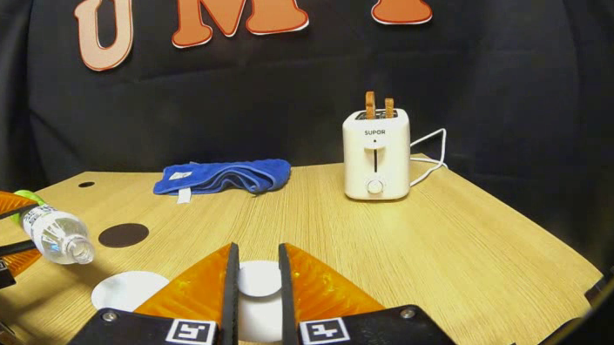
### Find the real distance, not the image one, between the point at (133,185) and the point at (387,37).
76.7 cm

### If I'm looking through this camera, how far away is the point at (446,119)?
60.4 cm

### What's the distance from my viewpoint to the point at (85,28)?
60.5 cm

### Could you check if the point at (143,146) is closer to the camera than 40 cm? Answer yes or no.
no

